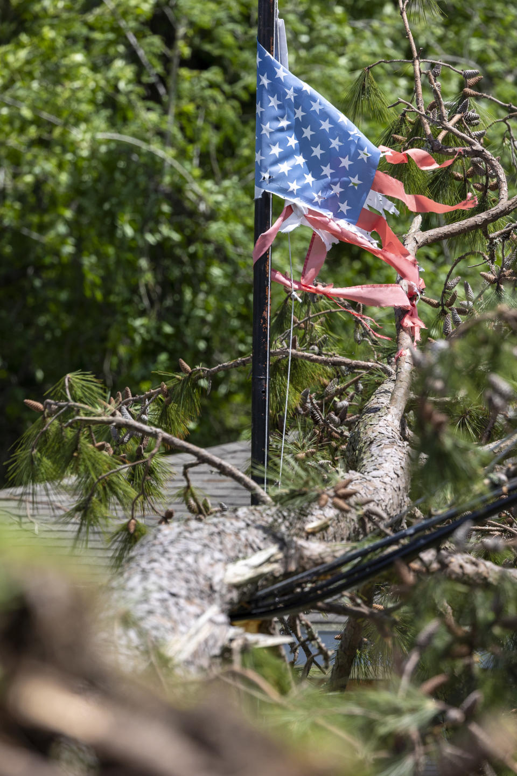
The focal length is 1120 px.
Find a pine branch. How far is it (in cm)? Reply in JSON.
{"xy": [176, 446], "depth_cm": 305.4}
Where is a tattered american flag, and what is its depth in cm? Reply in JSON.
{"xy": [333, 187], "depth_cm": 383.6}
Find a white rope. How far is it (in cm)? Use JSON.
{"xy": [267, 314], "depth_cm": 381.8}
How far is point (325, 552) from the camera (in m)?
2.88
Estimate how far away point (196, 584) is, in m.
2.70
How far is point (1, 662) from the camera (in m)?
2.19
